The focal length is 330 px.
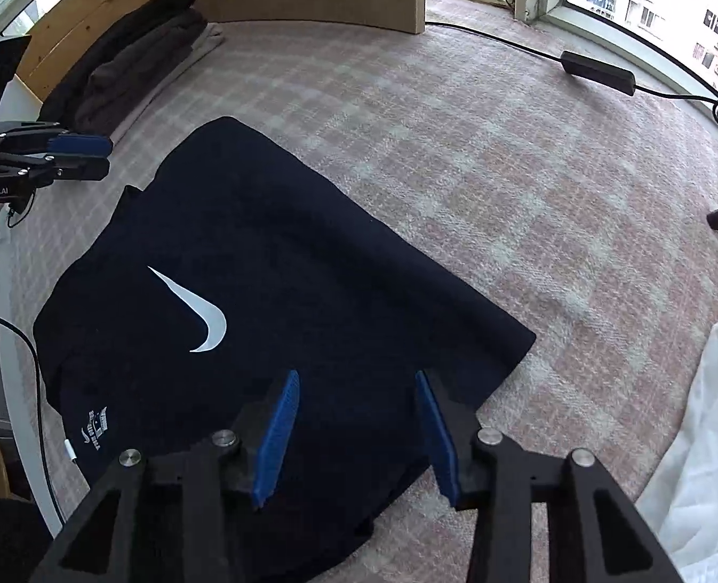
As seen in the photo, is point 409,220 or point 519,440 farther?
point 409,220

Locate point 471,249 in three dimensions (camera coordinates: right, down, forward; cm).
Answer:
(5.6, -2.1, 15.8)

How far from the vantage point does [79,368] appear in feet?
0.565

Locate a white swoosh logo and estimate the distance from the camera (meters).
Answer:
(199, 306), 0.174 meters

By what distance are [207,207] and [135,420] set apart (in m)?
0.145

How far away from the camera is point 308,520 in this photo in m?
0.120

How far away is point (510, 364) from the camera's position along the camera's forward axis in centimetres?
13.1

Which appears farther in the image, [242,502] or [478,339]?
[478,339]

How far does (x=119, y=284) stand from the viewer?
193 millimetres

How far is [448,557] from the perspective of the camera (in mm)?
105

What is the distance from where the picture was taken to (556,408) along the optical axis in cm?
11.9

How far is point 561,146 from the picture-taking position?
16.6cm

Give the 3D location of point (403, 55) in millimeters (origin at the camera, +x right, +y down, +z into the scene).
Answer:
(41, -214, 241)

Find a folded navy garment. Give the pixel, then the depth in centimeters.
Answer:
[269,276], 17.2 centimeters

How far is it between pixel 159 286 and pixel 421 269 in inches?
6.37

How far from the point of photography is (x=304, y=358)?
0.496ft

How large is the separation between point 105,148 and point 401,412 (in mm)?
317

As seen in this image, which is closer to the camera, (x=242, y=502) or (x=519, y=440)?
(x=242, y=502)

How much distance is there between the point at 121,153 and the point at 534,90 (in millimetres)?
416
